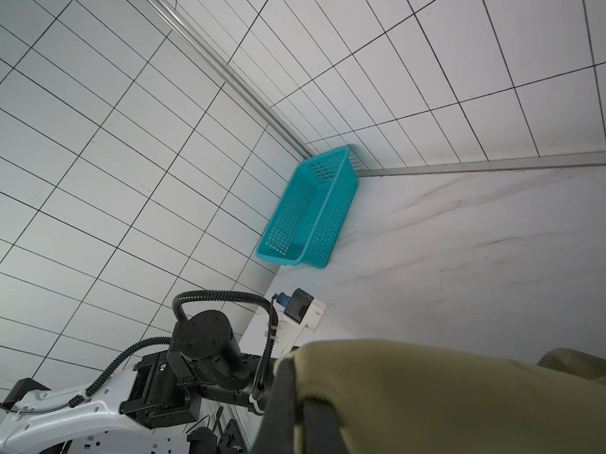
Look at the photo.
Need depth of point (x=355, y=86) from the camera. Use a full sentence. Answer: Point (x=355, y=86) appears at a camera distance of 522 millimeters.
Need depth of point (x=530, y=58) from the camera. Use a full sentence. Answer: Point (x=530, y=58) appears at a camera distance of 329 millimeters.
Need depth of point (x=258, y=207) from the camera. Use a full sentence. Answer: Point (x=258, y=207) appears at a camera distance of 839 millimeters.
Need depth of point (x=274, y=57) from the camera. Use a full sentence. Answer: Point (x=274, y=57) appears at a camera distance of 586 millimeters.
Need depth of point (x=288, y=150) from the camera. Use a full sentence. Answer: Point (x=288, y=150) appears at a camera distance of 870 millimeters.
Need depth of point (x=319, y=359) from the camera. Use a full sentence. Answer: Point (x=319, y=359) appears at a camera distance of 85 millimeters.
